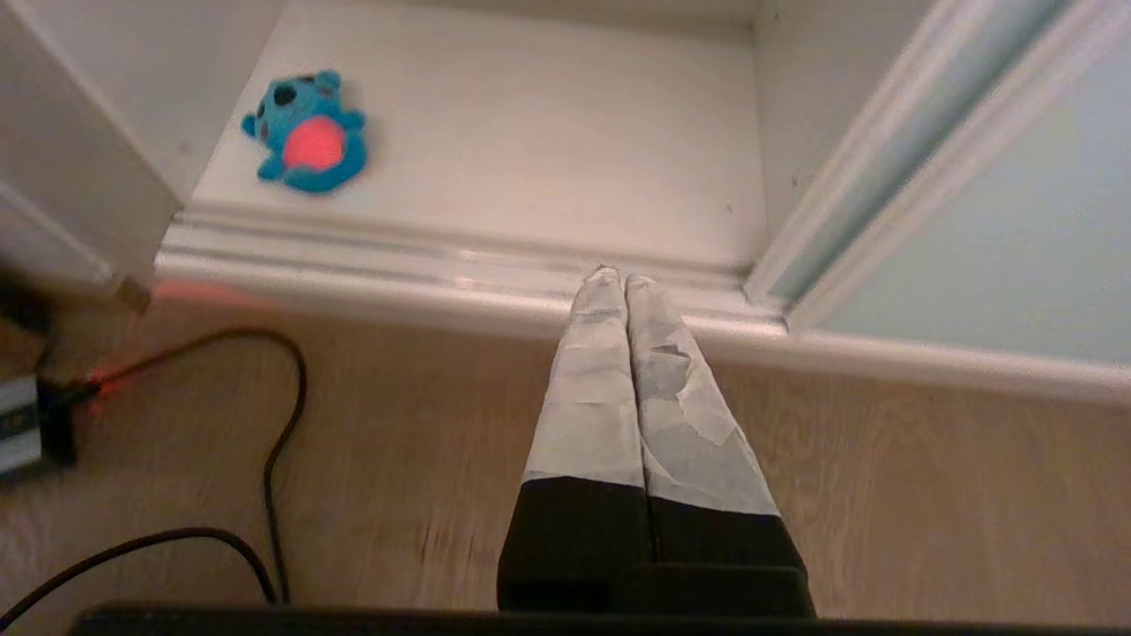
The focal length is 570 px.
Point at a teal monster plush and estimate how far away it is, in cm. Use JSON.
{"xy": [309, 132], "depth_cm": 69.7}
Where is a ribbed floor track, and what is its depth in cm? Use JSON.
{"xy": [441, 274], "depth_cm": 71.6}
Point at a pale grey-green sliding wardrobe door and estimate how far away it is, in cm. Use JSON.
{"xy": [1034, 222], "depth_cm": 48.9}
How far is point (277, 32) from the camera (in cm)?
85.6
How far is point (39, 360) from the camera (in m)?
0.69
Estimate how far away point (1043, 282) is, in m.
0.57
